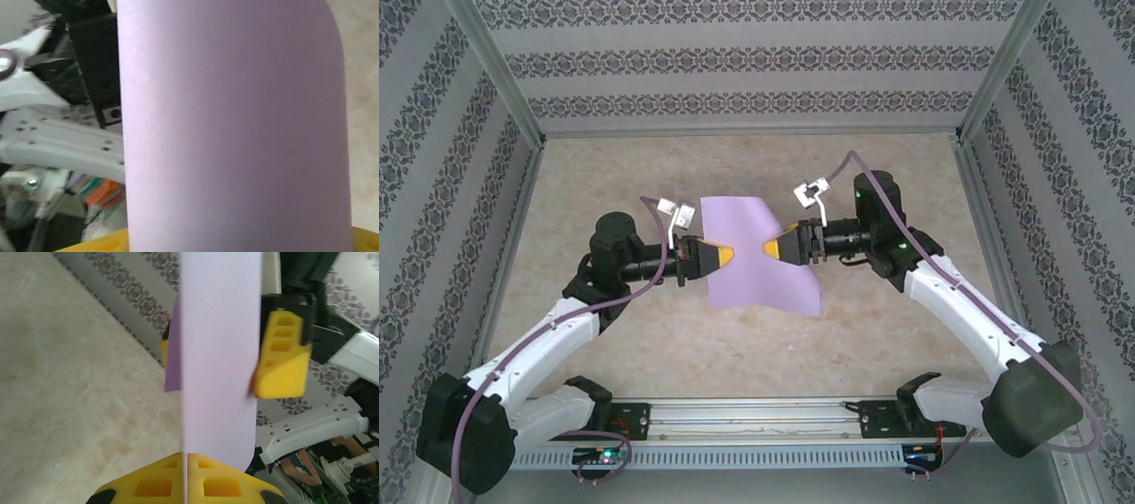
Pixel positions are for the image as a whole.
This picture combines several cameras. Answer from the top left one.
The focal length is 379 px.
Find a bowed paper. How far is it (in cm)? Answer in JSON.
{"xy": [232, 108], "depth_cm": 6.2}
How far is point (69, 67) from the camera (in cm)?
29.0
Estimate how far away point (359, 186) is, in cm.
42.1
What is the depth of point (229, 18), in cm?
6.3
